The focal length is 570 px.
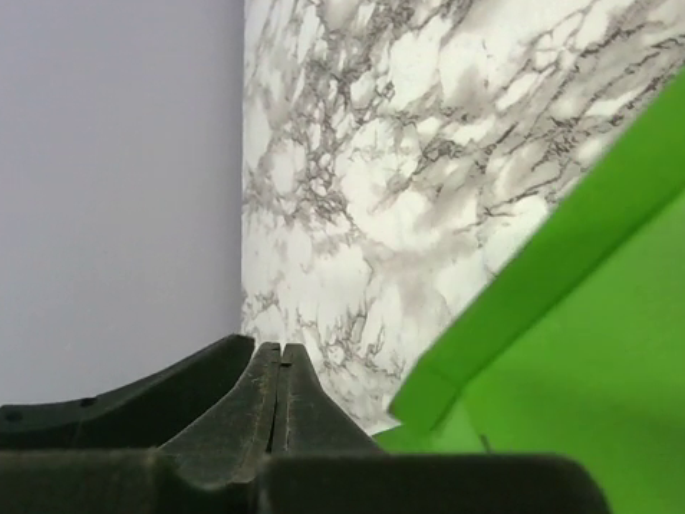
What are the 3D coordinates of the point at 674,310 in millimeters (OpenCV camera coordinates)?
(88, 14, 154)

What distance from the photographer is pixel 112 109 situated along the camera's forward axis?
704 millimetres

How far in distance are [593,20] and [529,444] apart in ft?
0.48

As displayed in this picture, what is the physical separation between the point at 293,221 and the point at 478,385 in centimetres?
30.2

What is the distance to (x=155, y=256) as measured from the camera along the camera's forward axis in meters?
0.71

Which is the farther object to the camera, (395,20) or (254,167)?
(254,167)

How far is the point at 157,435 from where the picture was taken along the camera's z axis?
259mm

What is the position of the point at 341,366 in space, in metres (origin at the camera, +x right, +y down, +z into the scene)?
(-0.001, 0.076, 0.389)

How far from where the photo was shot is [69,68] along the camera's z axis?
0.69 meters

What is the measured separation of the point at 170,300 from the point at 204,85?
28.9 cm

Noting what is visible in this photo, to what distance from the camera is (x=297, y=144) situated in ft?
1.64

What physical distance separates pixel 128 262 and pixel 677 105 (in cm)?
65.8

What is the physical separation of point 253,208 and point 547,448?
0.51 metres

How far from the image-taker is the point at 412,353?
0.29 meters

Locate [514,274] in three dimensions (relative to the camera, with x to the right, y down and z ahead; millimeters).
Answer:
(59, 6, 197)

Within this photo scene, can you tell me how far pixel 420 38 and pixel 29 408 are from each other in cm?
27.0

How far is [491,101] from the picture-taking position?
24.1cm

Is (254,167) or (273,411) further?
(254,167)

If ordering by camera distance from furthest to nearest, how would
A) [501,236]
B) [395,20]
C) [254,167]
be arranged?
[254,167] → [395,20] → [501,236]

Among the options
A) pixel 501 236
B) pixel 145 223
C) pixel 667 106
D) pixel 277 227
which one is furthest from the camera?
pixel 145 223

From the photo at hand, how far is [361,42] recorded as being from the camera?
14.70 inches

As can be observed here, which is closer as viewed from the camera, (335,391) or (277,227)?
(335,391)

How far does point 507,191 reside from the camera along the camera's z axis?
0.750 feet
